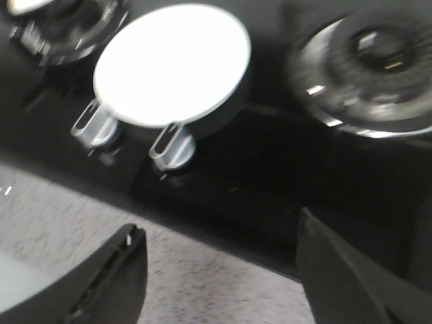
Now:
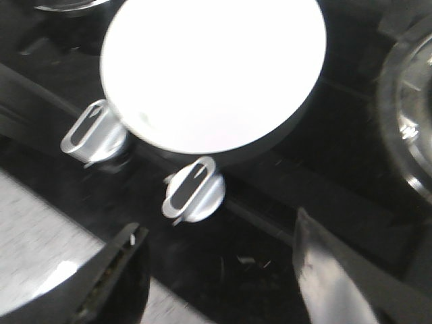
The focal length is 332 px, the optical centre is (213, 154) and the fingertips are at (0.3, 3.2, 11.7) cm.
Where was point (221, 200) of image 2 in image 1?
[193, 152]
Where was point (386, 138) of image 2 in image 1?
[297, 95]
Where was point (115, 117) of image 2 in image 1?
[107, 113]
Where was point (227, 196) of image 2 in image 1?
[197, 152]
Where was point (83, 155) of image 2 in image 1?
[86, 139]
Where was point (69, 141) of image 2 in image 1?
[75, 127]
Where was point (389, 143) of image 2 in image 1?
[299, 98]
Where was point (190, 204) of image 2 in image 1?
[168, 151]
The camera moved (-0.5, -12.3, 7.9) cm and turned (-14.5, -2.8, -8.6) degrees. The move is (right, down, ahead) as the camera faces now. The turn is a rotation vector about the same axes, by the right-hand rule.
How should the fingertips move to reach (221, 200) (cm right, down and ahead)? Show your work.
Same point in image 1: (193, 152)
Lens distortion: small
Corrected for the turn = (193, 152) rotated by (14.5, 2.8, 8.6) degrees = (216, 65)
Shift in y = 65 − 200 = -135 px
Pixels from centre = 65 − 154 = -89 px
Depth = (focal length × move down − pixels from centre × move ahead) ÷ shift = (332 × (-12.3) − (-89) × 7.9) ÷ (-135) = (-4083.6 − (-703.1)) ÷ (-135) = -3380.5 ÷ (-135) = 25.0 cm
Right of the camera = (x − centre x) × depth ÷ focal length = (221 − 213) × 25.0 ÷ 332 = 0.6 cm
Down from the camera = (y − centre y) × depth ÷ focal length = (200 − 154) × 25.0 ÷ 332 = 3.5 cm
From the fingertips = (right, down, depth) − fingertips = (0.6, 3.5, 25.0) − (0.3, 3.2, 11.7) = (0.3, 0.3, 13.3) cm
Between the fingers? no
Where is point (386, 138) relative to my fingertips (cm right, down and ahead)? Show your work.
Same point in image 1: (297, 95)
Lens distortion: small
Corrected for the turn = (297, 95) rotated by (14.5, 2.8, 8.6) degrees = (337, 17)
Shift in y = 17 − 138 = -121 px
Pixels from centre = 17 − 154 = -137 px
Depth = (focal length × move down − pixels from centre × move ahead) ÷ shift = (332 × (-12.3) − (-137) × 7.9) ÷ (-121) = (-4083.6 − (-1082.3)) ÷ (-121) = -3001.3 ÷ (-121) = 24.8 cm
Right of the camera ≈ 12.8 cm
Down from the camera ≈ -1.1 cm
From the fingertips = (right, down, depth) − fingertips = (12.8, -1.1, 24.8) − (0.3, 3.2, 11.7) = (12.5, -4.3, 13.1) cm
Between the fingers? no
